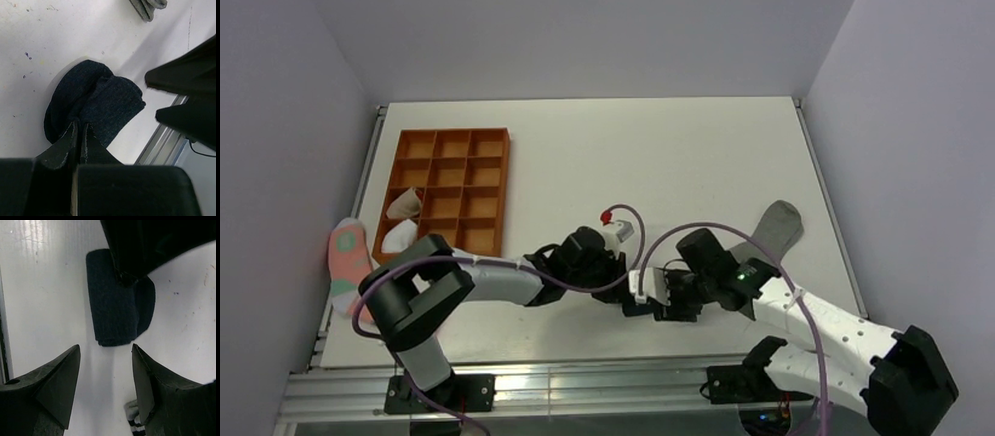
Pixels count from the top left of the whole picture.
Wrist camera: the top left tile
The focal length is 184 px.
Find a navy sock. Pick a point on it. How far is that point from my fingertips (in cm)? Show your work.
Where the fingertips would meet: at (82, 126), depth: about 14.9 cm
Navy sock: at (90, 102), depth: about 15.4 cm
Forward = object depth - fingertip depth = 15.4 - 14.9 = 0.5 cm
Right of the fingertips: about 0.7 cm
Down from the fingertips: about -2.0 cm
Distance = sqrt(forward^2 + right^2 + down^2) = sqrt(0.5^2 + 0.7^2 + (-2.0)^2) = 2.2 cm
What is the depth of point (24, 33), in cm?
13.5
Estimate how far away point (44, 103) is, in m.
0.152
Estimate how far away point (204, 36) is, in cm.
31.0
